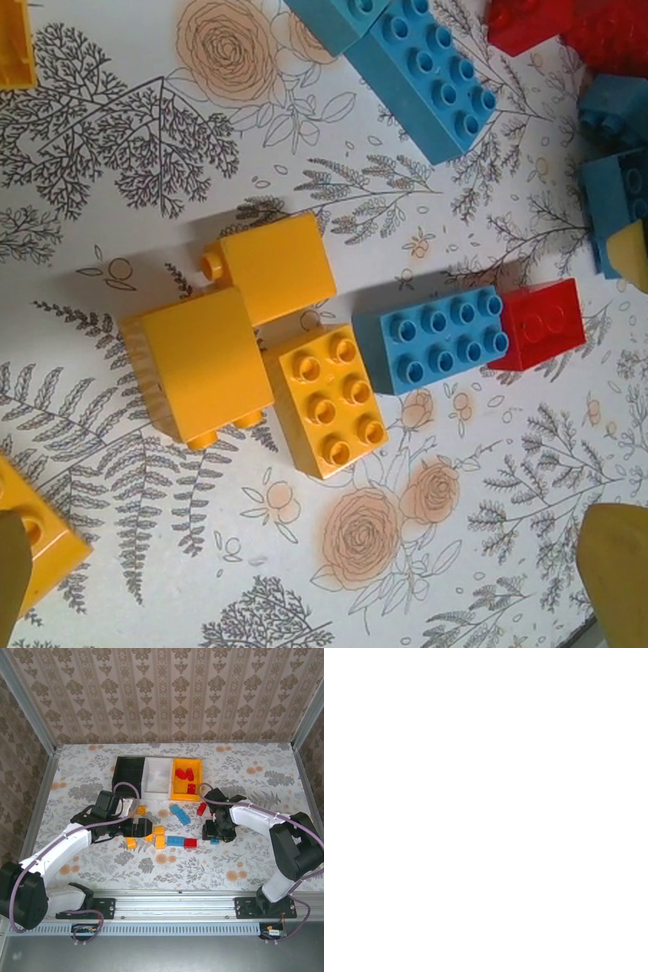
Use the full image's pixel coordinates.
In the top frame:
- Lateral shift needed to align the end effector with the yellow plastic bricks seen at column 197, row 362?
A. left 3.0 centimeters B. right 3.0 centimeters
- A
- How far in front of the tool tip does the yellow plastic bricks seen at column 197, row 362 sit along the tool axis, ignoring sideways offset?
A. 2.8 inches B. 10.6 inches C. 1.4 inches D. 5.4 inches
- A
